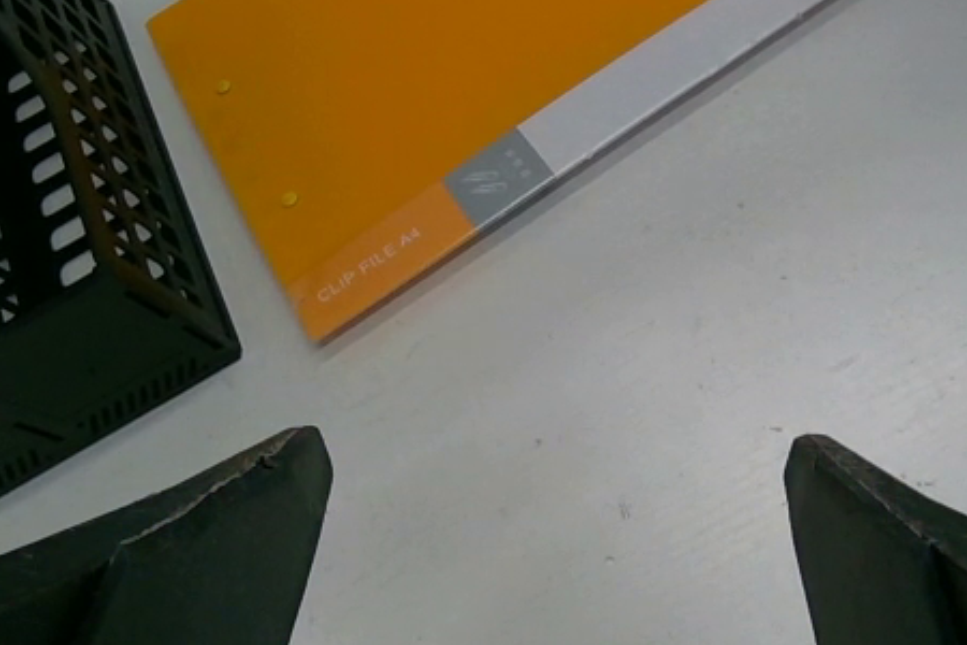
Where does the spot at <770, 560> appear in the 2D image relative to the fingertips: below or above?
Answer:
In the 2D image, the spot at <770, 560> is below the fingertips.
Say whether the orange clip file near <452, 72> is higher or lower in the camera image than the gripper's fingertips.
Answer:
The orange clip file near <452, 72> is higher in the camera image.
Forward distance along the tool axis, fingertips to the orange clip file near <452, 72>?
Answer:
It's 28.3 centimeters.
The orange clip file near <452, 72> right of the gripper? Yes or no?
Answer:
no
